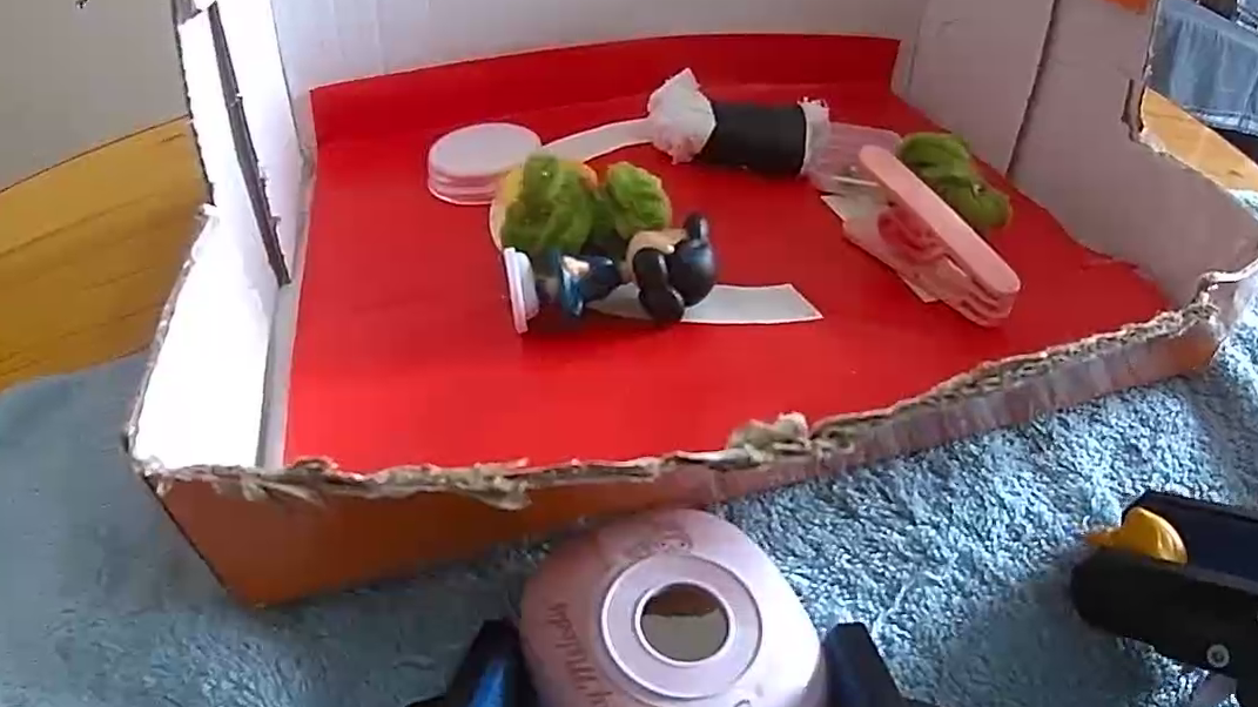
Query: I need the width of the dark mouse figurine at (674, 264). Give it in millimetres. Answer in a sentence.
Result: Side to side, the width of the dark mouse figurine at (674, 264) is about 20 mm.
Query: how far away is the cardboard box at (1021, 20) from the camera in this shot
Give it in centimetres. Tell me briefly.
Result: The cardboard box at (1021, 20) sits 21.6 cm from the camera.
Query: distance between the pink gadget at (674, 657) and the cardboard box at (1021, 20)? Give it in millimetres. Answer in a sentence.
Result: The cardboard box at (1021, 20) lies at a distance from the pink gadget at (674, 657) of about 264 mm.
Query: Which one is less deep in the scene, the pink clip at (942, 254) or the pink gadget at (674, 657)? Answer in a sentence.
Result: Of the two, the pink clip at (942, 254) and the pink gadget at (674, 657), the one nearest the camera is the pink gadget.
